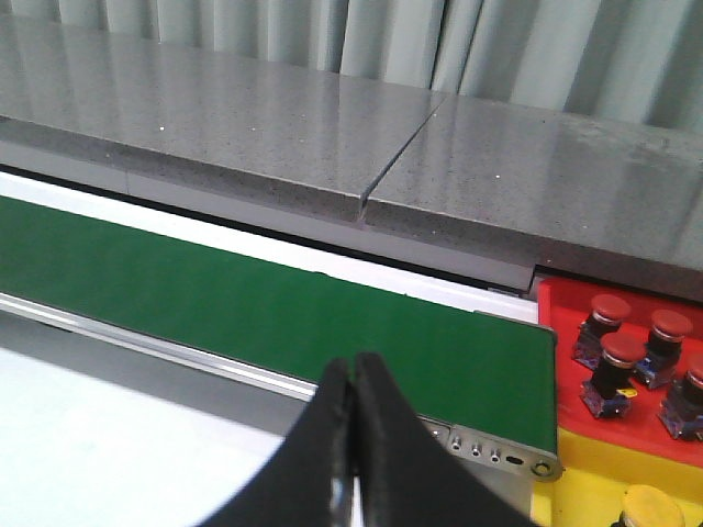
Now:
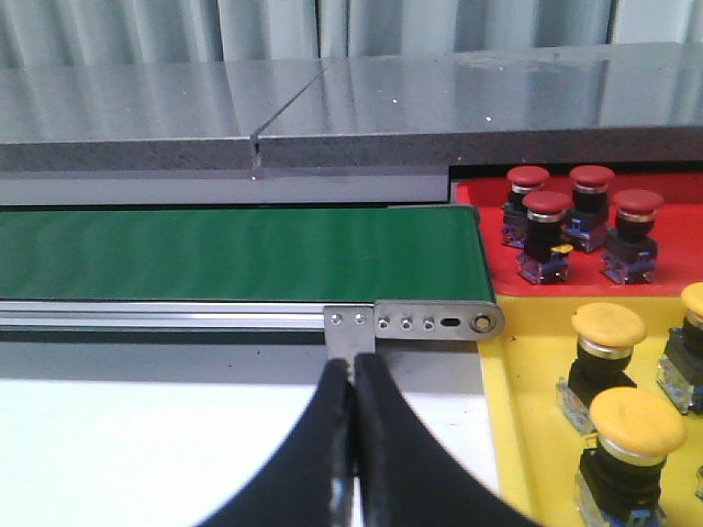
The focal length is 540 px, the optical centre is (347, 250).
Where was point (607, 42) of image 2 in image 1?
out of view
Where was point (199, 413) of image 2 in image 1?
hidden
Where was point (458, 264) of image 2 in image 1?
[531, 400]
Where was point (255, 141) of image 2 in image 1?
[364, 199]
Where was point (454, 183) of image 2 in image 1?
[537, 278]
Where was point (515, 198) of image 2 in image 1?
[594, 322]
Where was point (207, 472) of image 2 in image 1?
out of view
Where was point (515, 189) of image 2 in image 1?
[596, 316]
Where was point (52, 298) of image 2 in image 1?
[189, 346]
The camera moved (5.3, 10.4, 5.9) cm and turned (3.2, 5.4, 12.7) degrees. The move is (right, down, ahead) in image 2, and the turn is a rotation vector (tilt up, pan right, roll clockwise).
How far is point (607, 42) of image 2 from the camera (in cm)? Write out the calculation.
Same point in image 1: out of view, so can't triangulate
Estimated depth: about 116.0 cm
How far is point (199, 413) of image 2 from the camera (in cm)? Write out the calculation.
Same point in image 1: hidden, so can't triangulate
Estimated depth: about 36.7 cm
